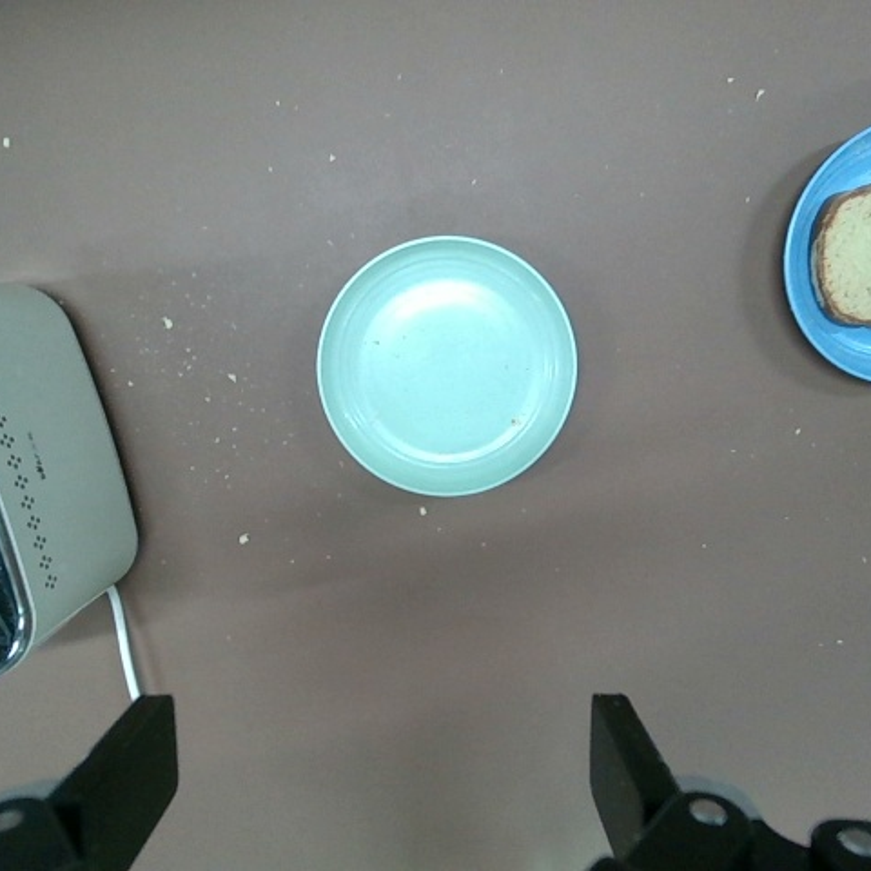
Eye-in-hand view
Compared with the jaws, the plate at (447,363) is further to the right in the image.
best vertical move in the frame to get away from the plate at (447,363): down
